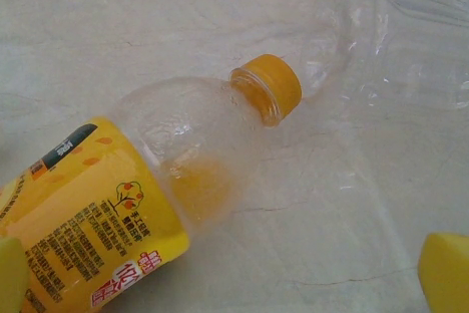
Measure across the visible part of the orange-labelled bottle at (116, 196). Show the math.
True size ≈ 5.5 cm
Edge pixels: (74, 133), (162, 263)
Apparent size = √((162 - 74)² + (263 - 133)²) = 157 px
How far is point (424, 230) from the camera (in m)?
0.168
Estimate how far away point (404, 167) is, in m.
0.189
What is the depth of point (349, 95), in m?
0.217
